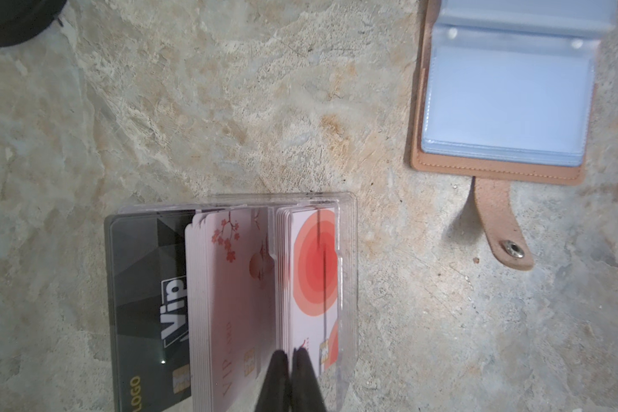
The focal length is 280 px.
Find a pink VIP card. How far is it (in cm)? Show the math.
Position in the image: (234, 230)
Edges: (234, 209), (244, 387)
Size in pixels = √((244 - 234)² + (387 - 209)²) = 178 px
Actual size ≈ 7.9 cm
Depth = focal length · actual size / size in pixels = 280 · 7.9 / 178 = 12.4 cm
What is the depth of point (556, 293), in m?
0.181
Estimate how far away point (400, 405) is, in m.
0.187
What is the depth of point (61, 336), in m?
0.192
